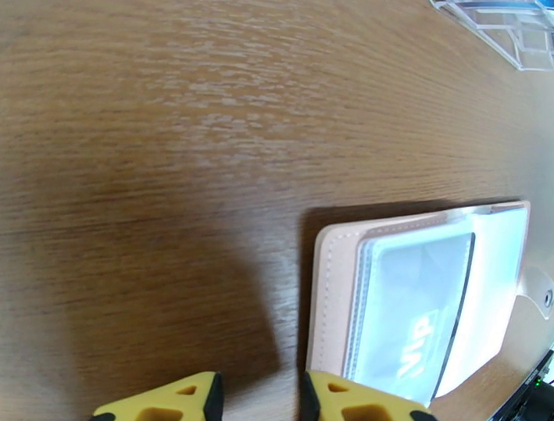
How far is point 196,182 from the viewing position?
0.076 meters

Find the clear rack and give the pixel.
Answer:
[507, 18]

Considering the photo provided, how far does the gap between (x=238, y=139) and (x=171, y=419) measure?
0.072 metres

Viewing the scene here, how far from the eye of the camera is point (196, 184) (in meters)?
0.076

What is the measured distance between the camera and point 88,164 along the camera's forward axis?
65 millimetres

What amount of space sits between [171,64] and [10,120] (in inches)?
1.67

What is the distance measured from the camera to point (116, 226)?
7.0 cm

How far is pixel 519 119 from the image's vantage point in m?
0.136

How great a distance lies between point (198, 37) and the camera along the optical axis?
0.232 ft

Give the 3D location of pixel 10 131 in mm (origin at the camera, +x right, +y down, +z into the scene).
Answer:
(-62, -19, 55)

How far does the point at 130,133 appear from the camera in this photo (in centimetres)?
6.8

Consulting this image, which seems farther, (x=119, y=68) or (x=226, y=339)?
(x=226, y=339)

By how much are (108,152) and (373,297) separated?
0.085 metres

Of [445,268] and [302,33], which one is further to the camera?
[445,268]

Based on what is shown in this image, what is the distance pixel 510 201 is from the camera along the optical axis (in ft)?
0.455

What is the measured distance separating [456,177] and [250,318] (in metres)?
0.093

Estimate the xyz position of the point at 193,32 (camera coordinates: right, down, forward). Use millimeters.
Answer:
(-20, -44, 70)
